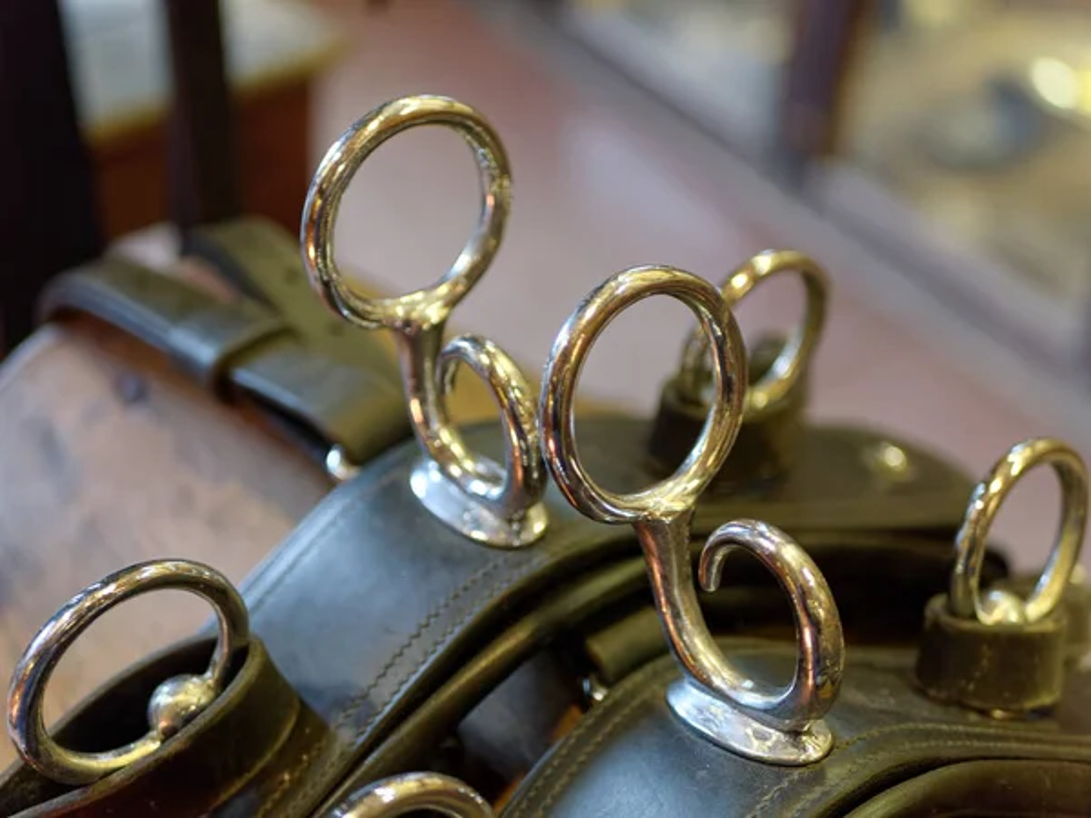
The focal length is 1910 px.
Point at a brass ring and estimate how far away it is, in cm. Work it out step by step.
Position in the image: (570, 375)
Edges: (610, 522), (675, 269)
Size in pixels = sqrt((675 - 610)**2 + (522 - 269)**2) = 261 px
Physical size ~ 6.0 cm
Depth = focal length * physical size / size in pixels = 1910 * 6.0 / 261 = 43.9 cm
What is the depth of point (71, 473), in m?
0.618
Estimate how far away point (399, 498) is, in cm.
51.9
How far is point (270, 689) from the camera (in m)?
0.467
